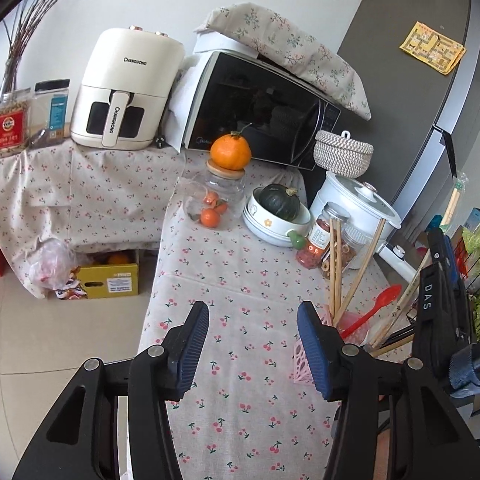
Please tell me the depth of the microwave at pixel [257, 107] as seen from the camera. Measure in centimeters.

around 48.3 cm

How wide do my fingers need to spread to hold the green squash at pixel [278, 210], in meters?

around 0.098 m

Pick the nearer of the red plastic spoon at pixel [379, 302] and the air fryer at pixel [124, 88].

the red plastic spoon

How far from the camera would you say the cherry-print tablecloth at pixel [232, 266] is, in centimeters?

around 41.9 cm

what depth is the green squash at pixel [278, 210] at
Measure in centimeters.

around 49.3 cm

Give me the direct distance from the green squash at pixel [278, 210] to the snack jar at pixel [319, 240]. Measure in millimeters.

around 113 mm

